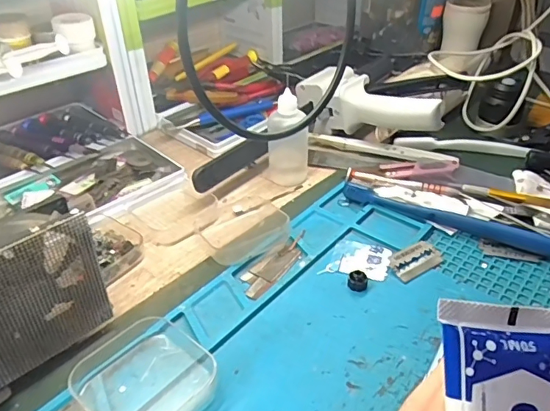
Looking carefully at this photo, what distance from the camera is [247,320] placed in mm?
300

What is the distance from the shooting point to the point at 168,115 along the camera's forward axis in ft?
1.681

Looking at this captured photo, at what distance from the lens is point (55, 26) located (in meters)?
0.418

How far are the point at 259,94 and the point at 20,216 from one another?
36.6 centimetres

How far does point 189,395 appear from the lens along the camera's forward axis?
258 millimetres

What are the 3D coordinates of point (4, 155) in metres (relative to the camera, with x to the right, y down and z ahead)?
(-0.247, -0.045, 0.441)

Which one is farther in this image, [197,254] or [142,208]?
[142,208]

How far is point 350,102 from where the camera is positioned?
1.459 feet

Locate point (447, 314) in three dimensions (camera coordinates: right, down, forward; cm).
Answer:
(6.0, 3.8, 16.7)

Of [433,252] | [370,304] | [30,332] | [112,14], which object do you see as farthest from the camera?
[112,14]

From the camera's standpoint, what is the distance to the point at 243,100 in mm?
570

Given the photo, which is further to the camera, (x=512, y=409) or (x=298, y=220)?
(x=298, y=220)

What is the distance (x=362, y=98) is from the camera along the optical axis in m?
0.444

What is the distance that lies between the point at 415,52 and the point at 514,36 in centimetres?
16.1

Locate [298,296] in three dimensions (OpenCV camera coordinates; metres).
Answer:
(0.015, 0.060, 0.319)

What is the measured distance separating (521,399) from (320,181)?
0.292 meters

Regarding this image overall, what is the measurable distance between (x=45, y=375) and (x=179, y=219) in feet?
0.510

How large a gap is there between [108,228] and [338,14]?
51.0 cm

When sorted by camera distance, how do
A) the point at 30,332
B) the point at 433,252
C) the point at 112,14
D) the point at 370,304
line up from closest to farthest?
the point at 30,332 < the point at 370,304 < the point at 433,252 < the point at 112,14

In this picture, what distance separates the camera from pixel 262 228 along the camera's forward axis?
377 millimetres

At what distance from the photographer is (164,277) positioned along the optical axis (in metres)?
0.341

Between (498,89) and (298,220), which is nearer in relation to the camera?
(298,220)

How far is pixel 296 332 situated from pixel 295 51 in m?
0.509
